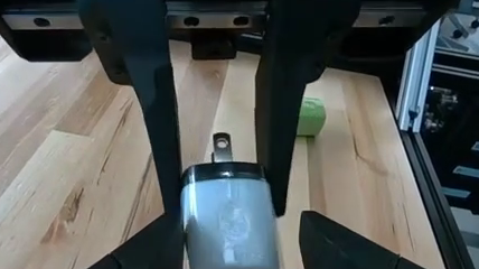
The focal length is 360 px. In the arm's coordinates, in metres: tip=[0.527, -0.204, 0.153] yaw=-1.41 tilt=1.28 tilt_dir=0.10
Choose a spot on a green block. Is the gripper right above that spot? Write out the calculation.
Green block: pixel (310, 116)
Where the gripper would land: (242, 232)
Offset right in the picture ≈ 0.093 m
Offset up in the picture ≈ 0.212 m
Picture right, in the arm's axes = (cos(yaw), sin(yaw)) = (cos(-1.41), sin(-1.41)) = (0.160, -0.987)
Picture up, in the arm's axes = (-sin(yaw), cos(yaw)) = (0.987, 0.160)
Move = offset right · picture right + offset up · picture up = 0.093 · (0.160, -0.987) + 0.212 · (0.987, 0.160) = (0.224, -0.058) m
Target = tip + move = (0.527, -0.204) + (0.224, -0.058) = (0.751, -0.262) m
Distance to move = √(0.224² + (-0.058)²) = 0.231 m
Lined up (within 0.02 m)? 0.231 ≥ 0.02, so no
